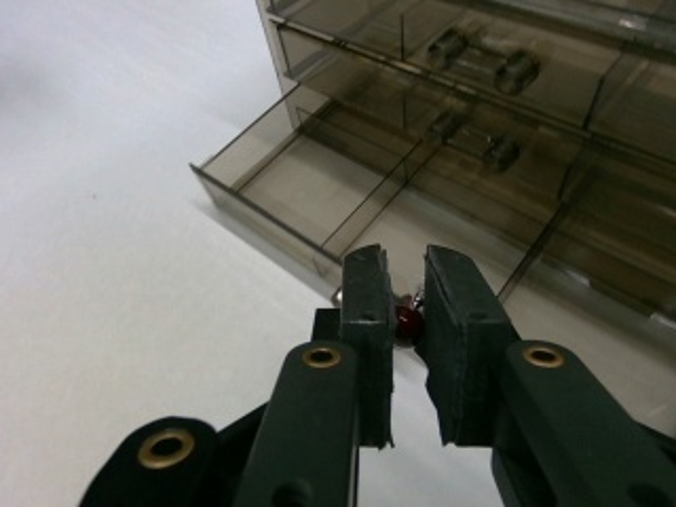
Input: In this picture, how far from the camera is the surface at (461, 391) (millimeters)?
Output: Approx. 72mm.
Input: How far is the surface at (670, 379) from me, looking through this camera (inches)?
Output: Approx. 6.3in.
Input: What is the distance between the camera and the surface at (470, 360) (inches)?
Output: Approx. 2.8in.
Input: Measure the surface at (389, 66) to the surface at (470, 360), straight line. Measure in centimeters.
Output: Approx. 14.3cm.
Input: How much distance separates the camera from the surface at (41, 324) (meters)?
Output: Approx. 0.220m.
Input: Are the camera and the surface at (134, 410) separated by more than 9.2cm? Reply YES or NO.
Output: YES.
